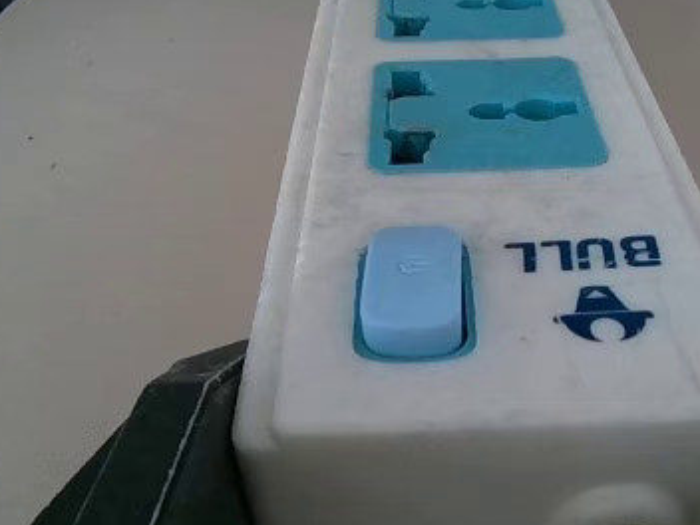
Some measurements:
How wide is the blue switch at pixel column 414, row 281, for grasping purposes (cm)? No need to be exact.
Approx. 1 centimetre.

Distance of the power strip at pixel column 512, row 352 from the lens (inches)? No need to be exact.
Approx. 3 inches.

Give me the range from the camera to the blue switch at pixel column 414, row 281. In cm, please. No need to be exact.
Approx. 8 centimetres.

